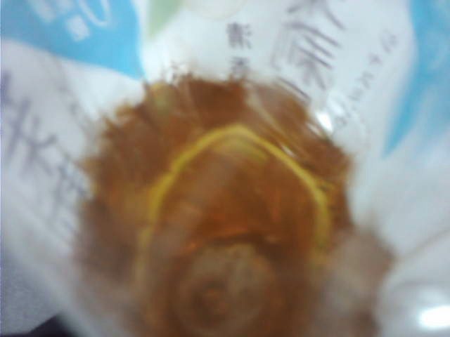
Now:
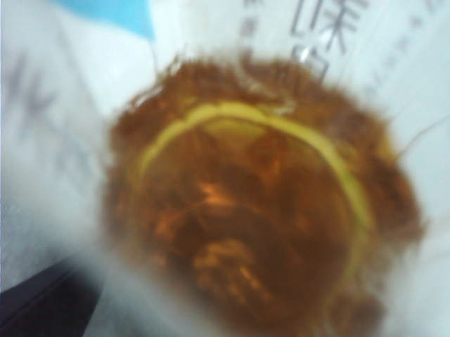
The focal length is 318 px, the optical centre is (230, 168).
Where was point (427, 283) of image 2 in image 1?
on the gripper
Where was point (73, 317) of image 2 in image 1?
on the gripper
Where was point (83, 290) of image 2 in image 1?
on the gripper
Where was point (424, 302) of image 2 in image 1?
on the gripper
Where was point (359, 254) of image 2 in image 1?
on the gripper
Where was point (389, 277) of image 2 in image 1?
on the gripper
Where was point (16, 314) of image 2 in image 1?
on the gripper
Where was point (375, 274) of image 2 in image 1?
on the gripper
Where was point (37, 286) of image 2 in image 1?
on the gripper
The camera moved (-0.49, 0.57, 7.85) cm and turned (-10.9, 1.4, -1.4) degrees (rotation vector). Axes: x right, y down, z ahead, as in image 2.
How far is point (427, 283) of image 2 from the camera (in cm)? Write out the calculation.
Same point in image 1: it moves with the camera, so can't triangulate
Depth by eye ~ 8.4 cm
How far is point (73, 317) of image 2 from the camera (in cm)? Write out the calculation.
Same point in image 1: it moves with the camera, so can't triangulate
Depth by eye ~ 9.8 cm
